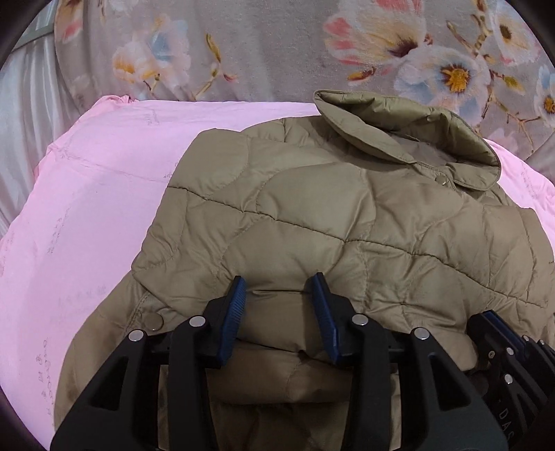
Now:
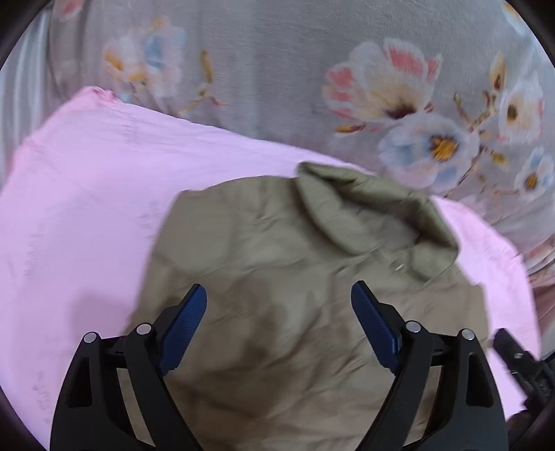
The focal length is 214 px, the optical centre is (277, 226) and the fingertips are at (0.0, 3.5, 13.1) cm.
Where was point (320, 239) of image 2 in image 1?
[352, 156]
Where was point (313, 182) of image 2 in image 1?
[331, 107]
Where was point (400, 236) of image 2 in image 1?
[438, 158]
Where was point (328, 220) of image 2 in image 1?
[354, 131]
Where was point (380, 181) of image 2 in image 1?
[399, 101]
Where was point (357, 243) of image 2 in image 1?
[391, 150]
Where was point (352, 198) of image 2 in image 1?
[378, 123]
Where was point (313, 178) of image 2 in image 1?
[331, 105]
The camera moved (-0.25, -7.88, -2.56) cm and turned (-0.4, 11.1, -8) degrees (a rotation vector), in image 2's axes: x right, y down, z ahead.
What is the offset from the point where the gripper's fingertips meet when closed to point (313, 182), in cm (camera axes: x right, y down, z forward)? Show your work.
In image 1: (331, 107)
Lens distortion: too large to triangulate
Estimated depth: about 23.9 cm
Right of the camera = (x - centre x) * depth / focal length = (313 - 277) * 23.9 / 214 = 4.0 cm
Down from the camera = (y - centre y) * depth / focal length = (182 - 226) * 23.9 / 214 = -4.9 cm
Offset = (right, down, depth) - fingertips = (4.0, -4.9, 23.9) - (0.0, 3.5, 13.1) = (4.0, -8.4, 10.8) cm
Is that point where the fingertips would close? no
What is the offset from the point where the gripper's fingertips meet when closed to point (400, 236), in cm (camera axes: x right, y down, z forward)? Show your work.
In image 1: (438, 158)
Lens distortion: too large to triangulate
Estimated depth: about 27.2 cm
Right of the camera: about 17.8 cm
Down from the camera: about 1.4 cm
Offset = (right, down, depth) - fingertips = (17.8, 1.4, 27.2) - (0.0, 3.5, 13.1) = (17.8, -2.1, 14.1) cm
Is that point where the fingertips would close? no
